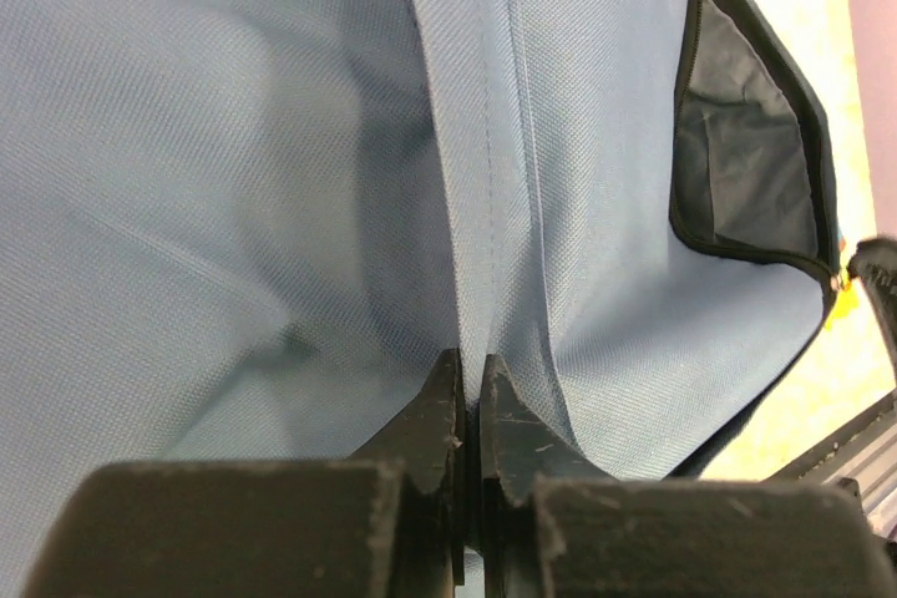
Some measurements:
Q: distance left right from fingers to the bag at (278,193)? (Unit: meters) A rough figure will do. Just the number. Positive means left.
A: 0.05
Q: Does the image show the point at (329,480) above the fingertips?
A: no
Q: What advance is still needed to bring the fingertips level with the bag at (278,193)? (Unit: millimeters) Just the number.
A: 39
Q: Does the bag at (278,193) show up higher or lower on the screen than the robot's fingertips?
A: higher
